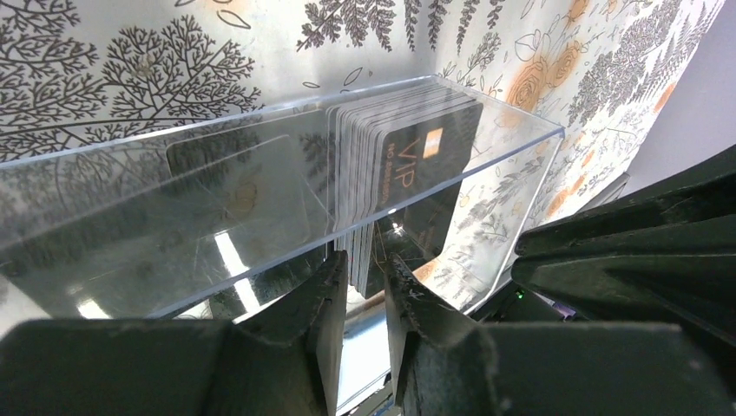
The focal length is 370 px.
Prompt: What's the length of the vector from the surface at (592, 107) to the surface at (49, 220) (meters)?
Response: It comes to 0.367 meters.

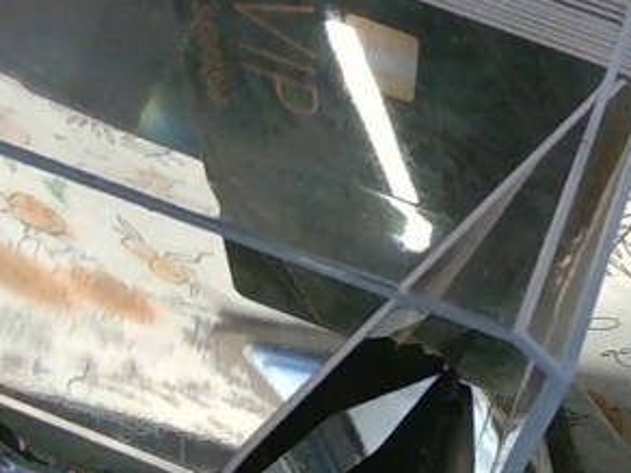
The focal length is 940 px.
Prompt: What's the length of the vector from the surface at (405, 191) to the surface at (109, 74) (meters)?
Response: It comes to 0.079 meters.

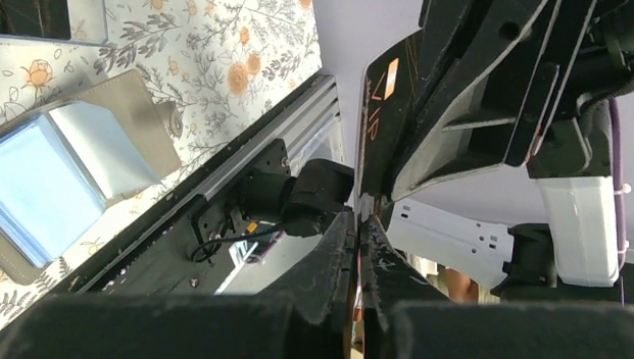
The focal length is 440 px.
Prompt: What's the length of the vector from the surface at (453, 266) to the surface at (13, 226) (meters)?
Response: It comes to 0.402 meters.

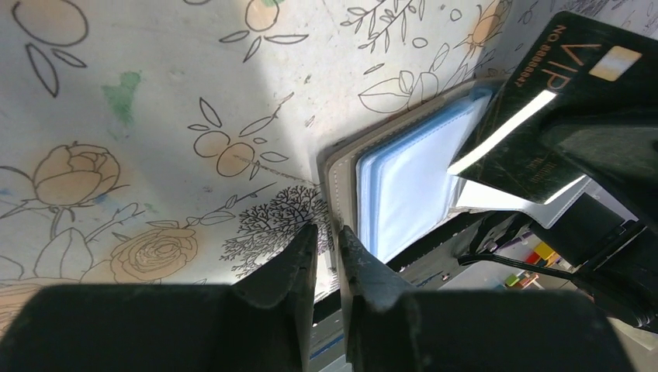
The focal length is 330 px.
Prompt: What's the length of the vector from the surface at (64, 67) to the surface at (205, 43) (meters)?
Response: It comes to 0.027 meters.

